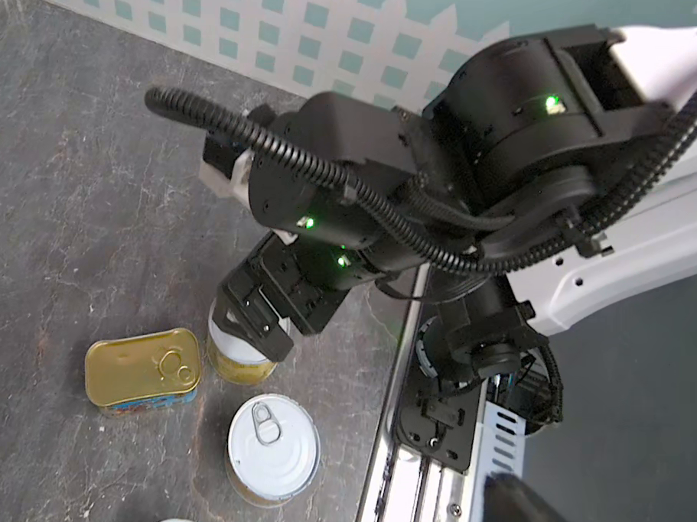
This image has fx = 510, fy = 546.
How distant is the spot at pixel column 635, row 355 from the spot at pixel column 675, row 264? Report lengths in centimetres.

29.7 cm

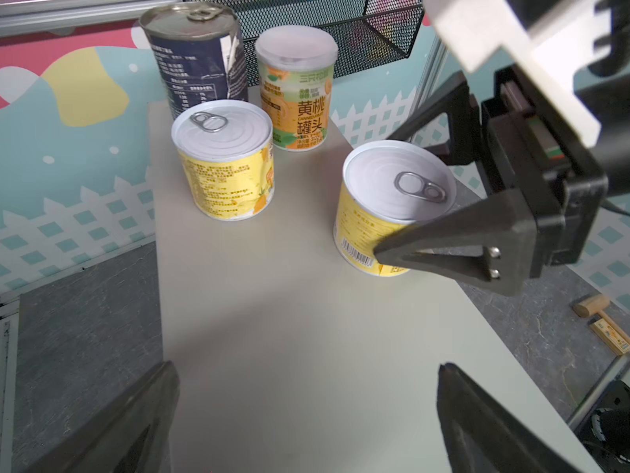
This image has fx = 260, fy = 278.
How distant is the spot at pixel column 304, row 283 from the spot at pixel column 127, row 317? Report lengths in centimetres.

49.8 cm

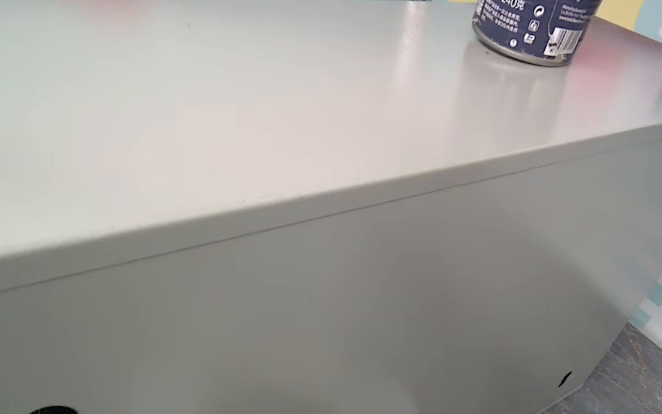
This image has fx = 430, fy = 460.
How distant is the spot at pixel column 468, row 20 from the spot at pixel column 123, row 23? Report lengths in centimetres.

22.7 cm

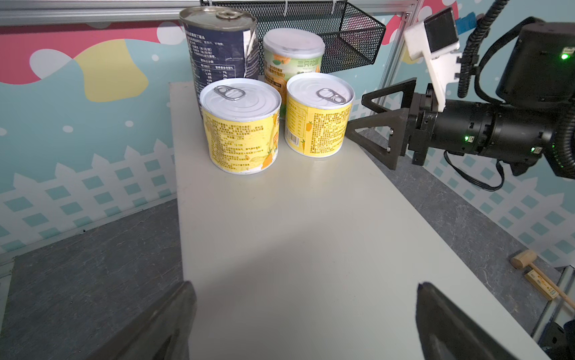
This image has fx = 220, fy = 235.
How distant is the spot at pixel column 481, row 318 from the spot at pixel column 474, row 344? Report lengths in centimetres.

13.7 cm

